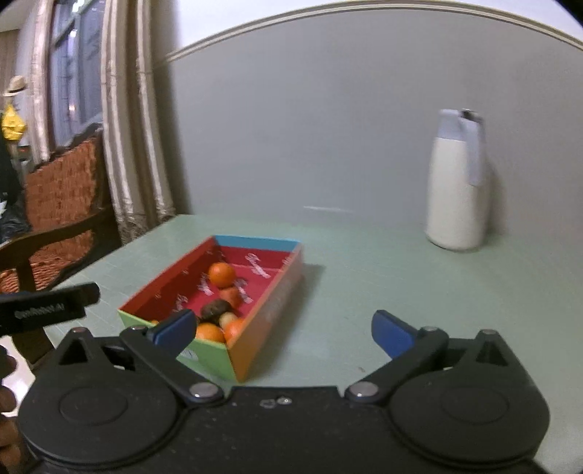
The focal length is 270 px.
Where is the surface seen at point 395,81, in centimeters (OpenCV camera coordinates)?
(24.5, -37.2, 48.6)

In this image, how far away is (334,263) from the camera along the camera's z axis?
473 mm

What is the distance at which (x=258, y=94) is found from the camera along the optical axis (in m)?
0.630

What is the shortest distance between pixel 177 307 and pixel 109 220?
0.676 m

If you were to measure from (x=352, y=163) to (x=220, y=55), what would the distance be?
1.614 ft

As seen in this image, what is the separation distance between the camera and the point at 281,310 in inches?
13.85

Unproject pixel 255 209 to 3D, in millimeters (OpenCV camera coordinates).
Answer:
(-89, -111, 778)

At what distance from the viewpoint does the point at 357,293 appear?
15.19 inches

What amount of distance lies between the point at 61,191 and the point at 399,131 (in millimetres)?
1468

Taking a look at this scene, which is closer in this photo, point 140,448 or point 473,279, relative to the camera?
point 140,448

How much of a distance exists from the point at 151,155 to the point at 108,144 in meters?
0.165

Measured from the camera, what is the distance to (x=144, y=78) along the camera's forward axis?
64.6 centimetres

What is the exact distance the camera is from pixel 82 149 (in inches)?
33.13

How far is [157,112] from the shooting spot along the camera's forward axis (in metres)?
0.724

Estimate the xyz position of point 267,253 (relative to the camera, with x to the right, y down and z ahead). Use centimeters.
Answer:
(-3.0, 1.0, 45.6)

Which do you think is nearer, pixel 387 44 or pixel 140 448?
pixel 140 448

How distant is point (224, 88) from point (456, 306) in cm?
75.4

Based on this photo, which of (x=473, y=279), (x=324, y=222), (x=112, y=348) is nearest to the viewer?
(x=112, y=348)

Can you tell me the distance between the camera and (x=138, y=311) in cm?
31.4

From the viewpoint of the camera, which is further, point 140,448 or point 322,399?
point 322,399

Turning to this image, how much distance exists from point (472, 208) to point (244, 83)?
0.627m

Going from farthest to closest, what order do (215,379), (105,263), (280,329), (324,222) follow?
(324,222) → (105,263) → (280,329) → (215,379)

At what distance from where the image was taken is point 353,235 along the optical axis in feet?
1.866
